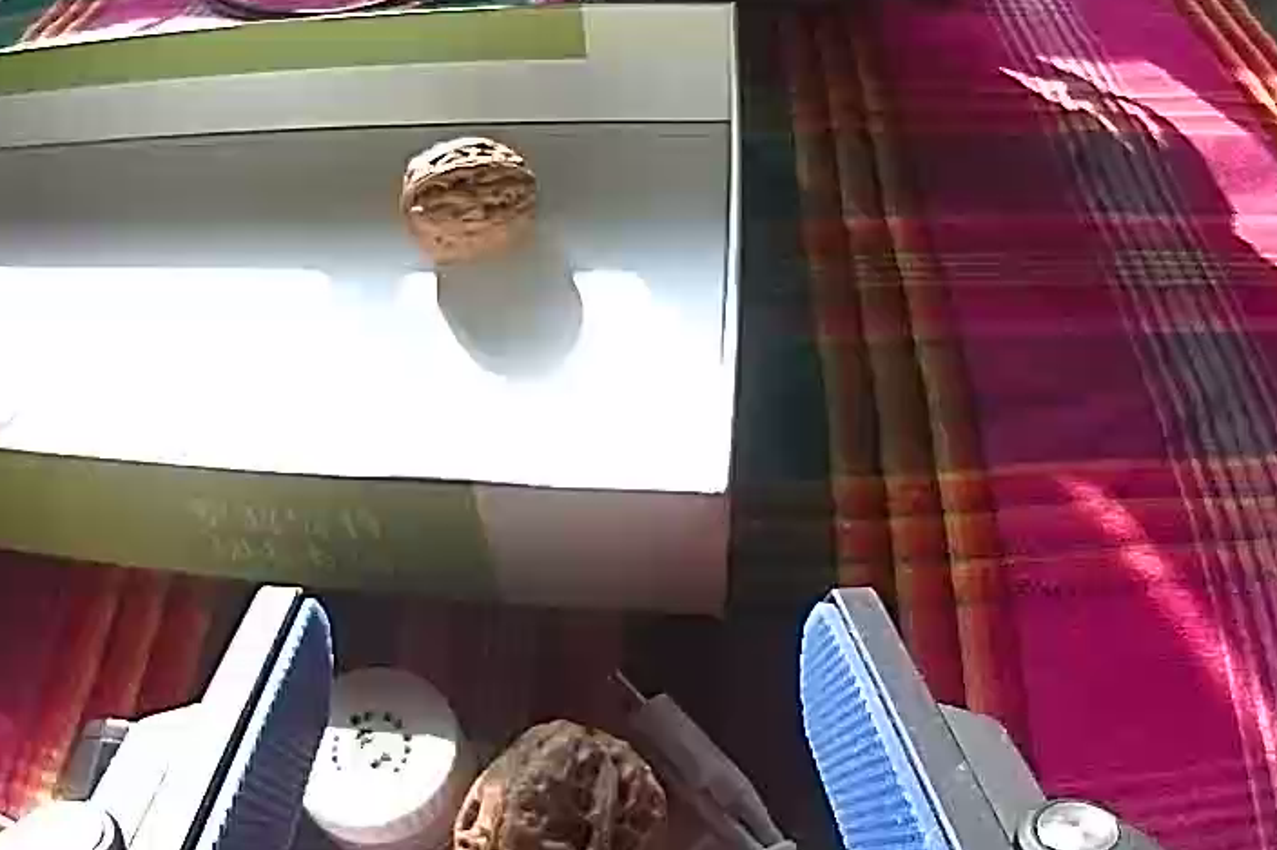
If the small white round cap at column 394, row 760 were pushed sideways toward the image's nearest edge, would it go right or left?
left
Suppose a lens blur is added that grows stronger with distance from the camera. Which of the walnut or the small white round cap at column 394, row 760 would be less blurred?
the small white round cap
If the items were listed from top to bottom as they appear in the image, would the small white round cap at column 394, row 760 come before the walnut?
no
